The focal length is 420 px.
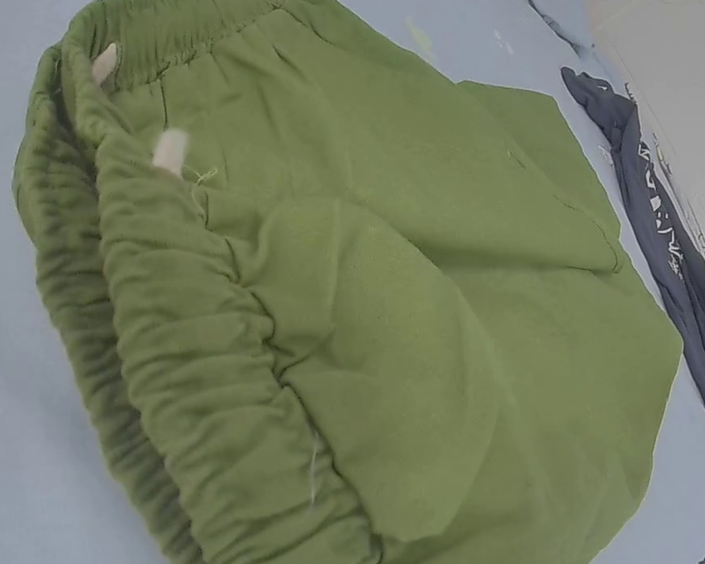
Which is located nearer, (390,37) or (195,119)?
(195,119)

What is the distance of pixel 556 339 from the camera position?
0.734ft

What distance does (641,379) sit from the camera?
0.269 metres

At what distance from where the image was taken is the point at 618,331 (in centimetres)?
27.8

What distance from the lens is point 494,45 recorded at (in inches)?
17.66

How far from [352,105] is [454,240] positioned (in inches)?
3.04

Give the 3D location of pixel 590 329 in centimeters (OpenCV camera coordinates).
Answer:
(16.1, 3.0, 25.4)

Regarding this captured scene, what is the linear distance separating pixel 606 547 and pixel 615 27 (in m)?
1.422

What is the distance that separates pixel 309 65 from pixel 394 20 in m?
0.192

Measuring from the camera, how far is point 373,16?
1.034 ft

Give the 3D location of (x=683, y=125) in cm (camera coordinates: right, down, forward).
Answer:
(79.5, -44.7, 82.4)

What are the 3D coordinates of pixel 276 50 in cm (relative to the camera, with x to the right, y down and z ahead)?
(-3.9, -10.1, 18.4)

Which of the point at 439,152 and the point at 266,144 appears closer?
the point at 266,144

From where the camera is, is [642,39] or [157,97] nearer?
[157,97]

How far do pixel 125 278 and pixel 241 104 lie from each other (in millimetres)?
90

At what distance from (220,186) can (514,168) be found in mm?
189

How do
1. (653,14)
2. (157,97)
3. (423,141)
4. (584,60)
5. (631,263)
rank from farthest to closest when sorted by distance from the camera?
(653,14) → (584,60) → (631,263) → (423,141) → (157,97)

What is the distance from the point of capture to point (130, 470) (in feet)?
0.308

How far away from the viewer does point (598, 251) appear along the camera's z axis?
28.8 cm

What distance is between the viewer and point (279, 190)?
0.146 meters

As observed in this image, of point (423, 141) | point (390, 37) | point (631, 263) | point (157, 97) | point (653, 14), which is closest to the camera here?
point (157, 97)

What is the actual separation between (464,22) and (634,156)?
1.062 ft

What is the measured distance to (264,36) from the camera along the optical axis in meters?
0.184
